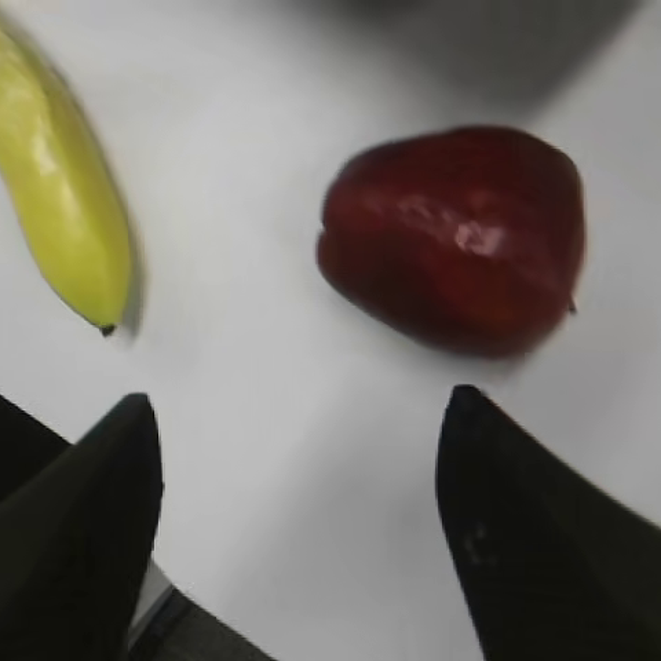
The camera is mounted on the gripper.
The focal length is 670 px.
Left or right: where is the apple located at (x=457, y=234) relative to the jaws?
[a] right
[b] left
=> [a] right
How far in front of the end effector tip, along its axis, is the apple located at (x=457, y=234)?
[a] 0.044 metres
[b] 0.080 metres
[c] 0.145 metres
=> [b] 0.080 metres
